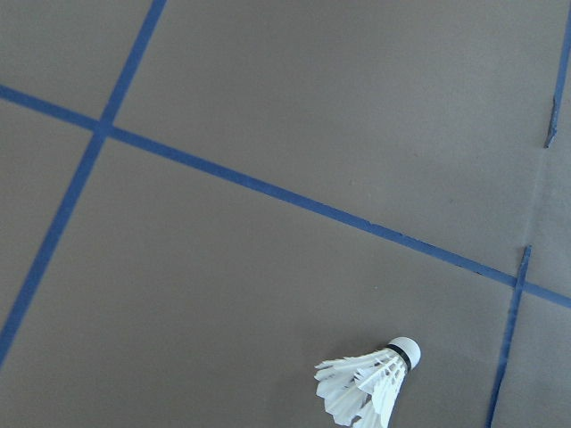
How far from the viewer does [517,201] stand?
1.389 ft

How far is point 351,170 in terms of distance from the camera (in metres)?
0.379

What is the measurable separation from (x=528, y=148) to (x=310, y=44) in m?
0.251

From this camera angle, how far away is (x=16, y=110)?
1.026 feet

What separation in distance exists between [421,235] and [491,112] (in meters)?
0.155

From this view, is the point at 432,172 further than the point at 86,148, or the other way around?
the point at 432,172

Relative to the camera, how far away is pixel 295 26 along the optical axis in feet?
1.256

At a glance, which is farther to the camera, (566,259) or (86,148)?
(566,259)

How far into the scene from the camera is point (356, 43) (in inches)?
15.62

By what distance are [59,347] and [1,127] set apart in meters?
0.167

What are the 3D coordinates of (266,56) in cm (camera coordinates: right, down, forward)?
(-1.7, -14.6, 37.1)

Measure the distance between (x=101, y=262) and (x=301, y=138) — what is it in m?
0.192

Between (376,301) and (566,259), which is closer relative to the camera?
(376,301)

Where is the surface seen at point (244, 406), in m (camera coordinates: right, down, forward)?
(-0.032, 0.144, 0.328)

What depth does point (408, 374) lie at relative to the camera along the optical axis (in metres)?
0.369

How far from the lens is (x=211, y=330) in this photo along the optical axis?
32.9 cm

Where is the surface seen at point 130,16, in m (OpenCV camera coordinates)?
(-0.127, -0.169, 0.345)

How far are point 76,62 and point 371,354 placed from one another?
335mm

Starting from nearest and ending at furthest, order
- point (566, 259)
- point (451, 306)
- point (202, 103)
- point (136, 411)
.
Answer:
point (136, 411), point (202, 103), point (451, 306), point (566, 259)

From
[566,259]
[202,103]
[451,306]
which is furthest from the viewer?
[566,259]

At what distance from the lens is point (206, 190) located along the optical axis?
1.123 ft

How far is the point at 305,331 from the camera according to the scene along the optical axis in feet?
1.145

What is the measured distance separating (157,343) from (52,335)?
2.87 inches
